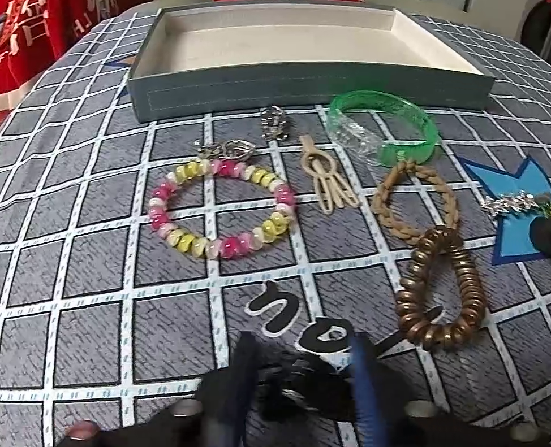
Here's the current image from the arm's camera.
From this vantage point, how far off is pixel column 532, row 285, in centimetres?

It's roughly 14.5cm from the lens.

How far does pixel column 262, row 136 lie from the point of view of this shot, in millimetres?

About 215mm.

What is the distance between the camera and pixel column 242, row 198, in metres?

Pixel column 242, row 198 sits about 0.180m away.

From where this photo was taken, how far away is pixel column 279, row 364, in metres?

Depth: 0.123m.

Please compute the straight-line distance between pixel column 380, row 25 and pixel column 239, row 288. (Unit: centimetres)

Around 40.4cm.

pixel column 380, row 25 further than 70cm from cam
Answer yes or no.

No

